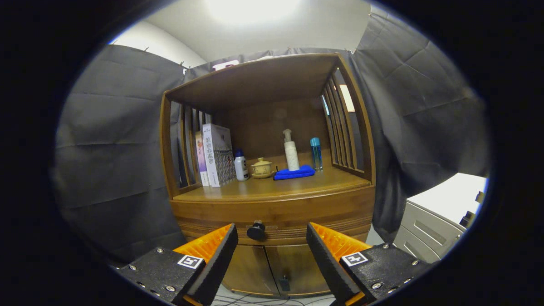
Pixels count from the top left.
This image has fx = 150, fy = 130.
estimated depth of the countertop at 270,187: 0.390 m
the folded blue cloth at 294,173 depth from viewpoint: 0.479 m
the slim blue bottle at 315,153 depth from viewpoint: 0.539 m
